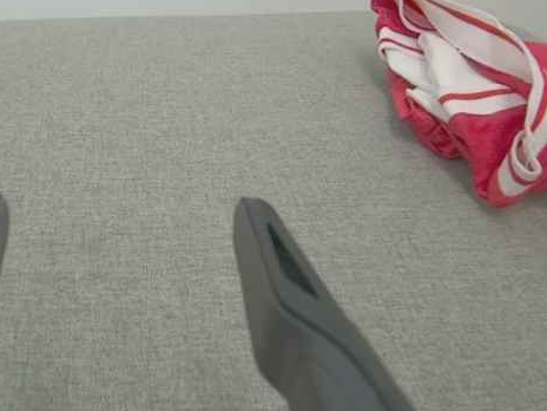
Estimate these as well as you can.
**Question:** what's the gap in depth from pixel (415, 234) to pixel (415, 135)
Tell me briefly.
**Answer:** The difference in camera distance, pixel (415, 135) minus pixel (415, 234), is 5.7 cm.

**Question:** Can you tell how far pixel (217, 268) is from the camera? Tell me briefly.
**Answer:** The z-distance from the camera to pixel (217, 268) is 22.4 cm.

**Question:** What distance separates pixel (21, 259) from the camera? Tell me briefly.
**Answer:** Pixel (21, 259) has a depth from the camera of 20.8 cm.

**Question:** Does pixel (40, 8) lie beyond 100 cm of the camera? Reply YES or NO.
**Answer:** NO.

**Question:** Determine whether pixel (162, 340) or pixel (489, 302) is closer to the camera. Tell me briefly.
**Answer:** Between pixel (162, 340) and pixel (489, 302), the one that comes first in depth is pixel (162, 340).

**Question:** Pixel (162, 340) and pixel (415, 234): distance? Tell me briefly.
**Answer:** Pixel (162, 340) and pixel (415, 234) sit about 11.4 cm from each other.

